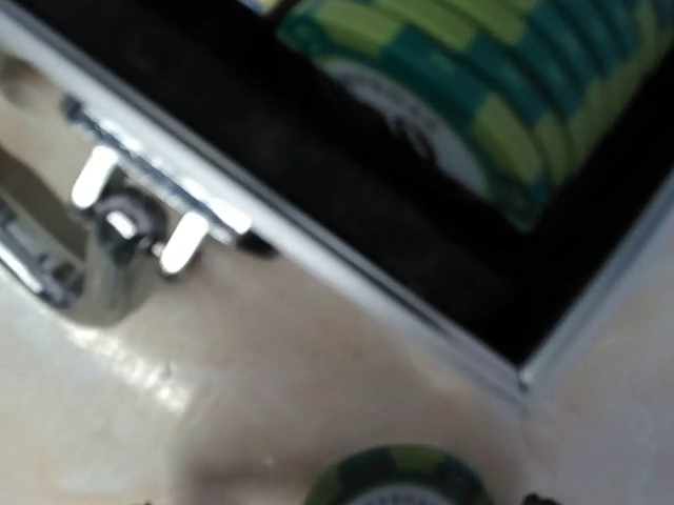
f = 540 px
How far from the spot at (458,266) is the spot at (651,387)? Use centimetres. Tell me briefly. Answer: Straight line: 6.3 cm.
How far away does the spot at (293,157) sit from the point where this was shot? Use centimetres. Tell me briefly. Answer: About 6.1 cm.
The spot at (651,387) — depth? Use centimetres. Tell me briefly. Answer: Roughly 9.4 cm from the viewpoint.
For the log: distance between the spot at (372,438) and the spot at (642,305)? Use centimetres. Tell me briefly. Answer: Somewhere around 5.7 cm.
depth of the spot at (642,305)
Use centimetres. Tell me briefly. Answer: Looks like 9.3 cm.
